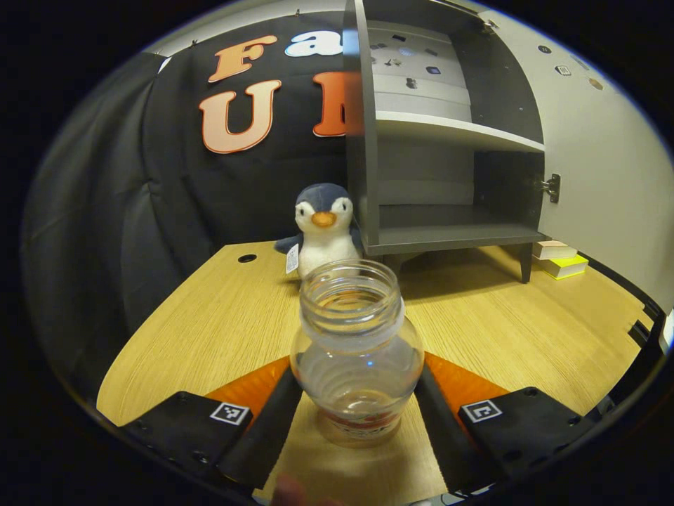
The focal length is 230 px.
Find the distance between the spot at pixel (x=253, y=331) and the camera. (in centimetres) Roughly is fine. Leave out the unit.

33

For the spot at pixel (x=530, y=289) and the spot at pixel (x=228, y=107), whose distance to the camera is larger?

spot at pixel (x=228, y=107)

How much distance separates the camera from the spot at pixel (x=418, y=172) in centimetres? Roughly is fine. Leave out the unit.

49

